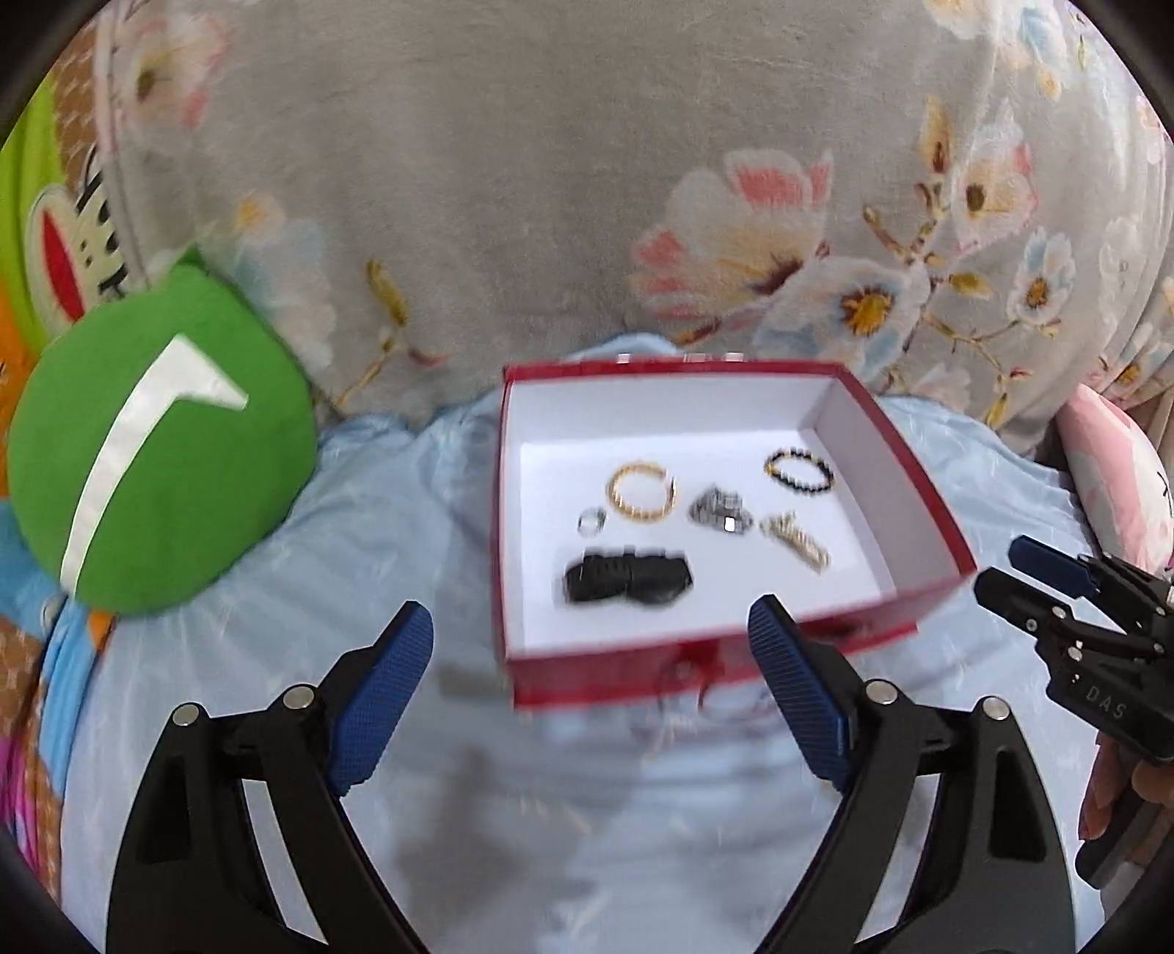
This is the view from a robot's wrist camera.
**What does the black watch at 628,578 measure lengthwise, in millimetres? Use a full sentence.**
Along its longest axis, the black watch at 628,578 measures 93 millimetres.

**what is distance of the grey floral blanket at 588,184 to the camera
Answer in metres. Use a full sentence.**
From where the picture was taken, the grey floral blanket at 588,184 is about 0.297 metres away.

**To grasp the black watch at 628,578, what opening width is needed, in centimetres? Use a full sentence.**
The true width of the black watch at 628,578 is 3.7 centimetres.

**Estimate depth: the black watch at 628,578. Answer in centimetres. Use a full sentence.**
In this image, the depth of the black watch at 628,578 is roughly 30.8 centimetres.

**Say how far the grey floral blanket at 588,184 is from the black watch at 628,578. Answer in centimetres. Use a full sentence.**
The black watch at 628,578 lies at a distance from the grey floral blanket at 588,184 of about 29.8 centimetres.

